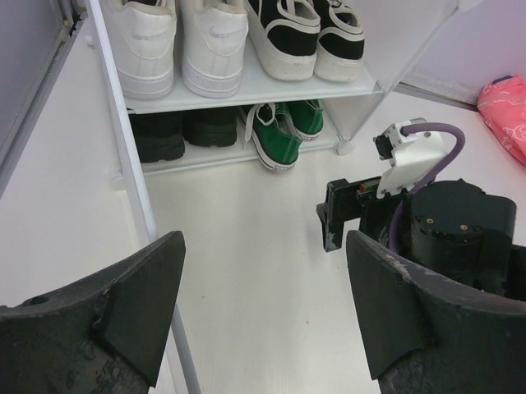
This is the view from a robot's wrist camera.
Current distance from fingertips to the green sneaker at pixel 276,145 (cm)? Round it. 38 cm
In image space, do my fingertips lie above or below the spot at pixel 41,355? above
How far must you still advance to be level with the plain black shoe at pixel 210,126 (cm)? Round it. 32 cm
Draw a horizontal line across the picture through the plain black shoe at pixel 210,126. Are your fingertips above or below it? below
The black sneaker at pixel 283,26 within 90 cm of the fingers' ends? yes
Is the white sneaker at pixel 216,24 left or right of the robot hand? left
